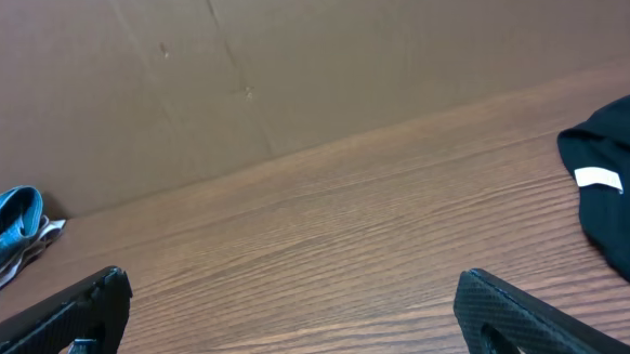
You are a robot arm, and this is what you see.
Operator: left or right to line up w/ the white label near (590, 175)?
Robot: right
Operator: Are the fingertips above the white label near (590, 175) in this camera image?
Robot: no
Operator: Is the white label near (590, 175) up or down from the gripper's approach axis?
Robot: down
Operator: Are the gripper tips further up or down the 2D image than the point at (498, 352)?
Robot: up
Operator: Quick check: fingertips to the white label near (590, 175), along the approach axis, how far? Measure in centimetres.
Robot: 22.7 centimetres
